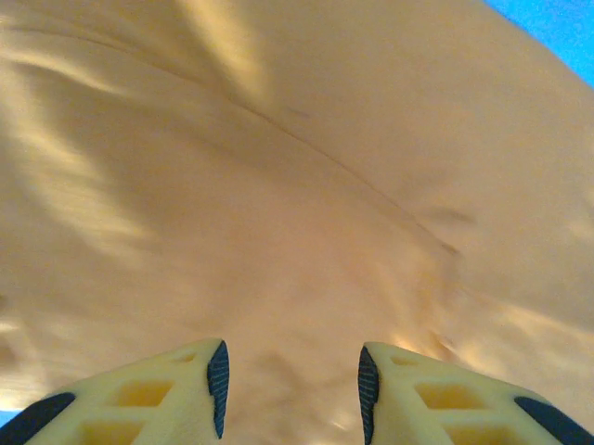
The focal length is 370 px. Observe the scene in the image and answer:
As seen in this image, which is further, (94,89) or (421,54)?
(421,54)

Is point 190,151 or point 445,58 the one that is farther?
point 445,58

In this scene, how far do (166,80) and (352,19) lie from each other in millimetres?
76

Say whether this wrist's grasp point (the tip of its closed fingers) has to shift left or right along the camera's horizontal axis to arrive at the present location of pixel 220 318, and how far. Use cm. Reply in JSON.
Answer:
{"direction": "left", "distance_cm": 3.0}

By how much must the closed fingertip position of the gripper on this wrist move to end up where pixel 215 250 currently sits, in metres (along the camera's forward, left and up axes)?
(0.052, 0.031, 0.024)

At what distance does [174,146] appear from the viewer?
133 millimetres

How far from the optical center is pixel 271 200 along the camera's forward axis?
148mm

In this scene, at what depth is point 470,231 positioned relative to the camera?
18.1 centimetres

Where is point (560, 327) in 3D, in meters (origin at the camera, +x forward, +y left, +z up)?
(0.216, -0.161, -0.061)

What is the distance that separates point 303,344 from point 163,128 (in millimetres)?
109

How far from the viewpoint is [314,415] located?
0.177m

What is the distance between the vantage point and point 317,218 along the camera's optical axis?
0.510ft

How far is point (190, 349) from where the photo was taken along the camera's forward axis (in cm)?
8.4

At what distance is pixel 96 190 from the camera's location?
0.421 ft

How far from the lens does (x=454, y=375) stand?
0.071 m

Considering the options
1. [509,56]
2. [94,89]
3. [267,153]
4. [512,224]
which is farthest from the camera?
[512,224]

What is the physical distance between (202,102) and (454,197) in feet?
0.400

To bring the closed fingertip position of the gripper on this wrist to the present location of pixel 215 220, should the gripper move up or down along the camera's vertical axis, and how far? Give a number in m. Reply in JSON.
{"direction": "up", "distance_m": 0.036}

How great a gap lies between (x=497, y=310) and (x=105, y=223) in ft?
0.646

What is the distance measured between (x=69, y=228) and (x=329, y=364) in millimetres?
125

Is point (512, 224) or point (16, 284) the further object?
point (512, 224)

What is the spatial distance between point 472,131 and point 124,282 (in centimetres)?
16.5

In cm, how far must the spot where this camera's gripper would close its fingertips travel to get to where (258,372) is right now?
7.7

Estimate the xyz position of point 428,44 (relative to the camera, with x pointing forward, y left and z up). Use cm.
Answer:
(15.4, -5.8, 7.7)

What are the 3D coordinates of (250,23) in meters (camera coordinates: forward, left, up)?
(0.132, 0.015, 0.074)

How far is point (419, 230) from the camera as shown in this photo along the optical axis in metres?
0.172

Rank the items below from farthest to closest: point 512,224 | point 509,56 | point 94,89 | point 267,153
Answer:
point 512,224 → point 509,56 → point 267,153 → point 94,89
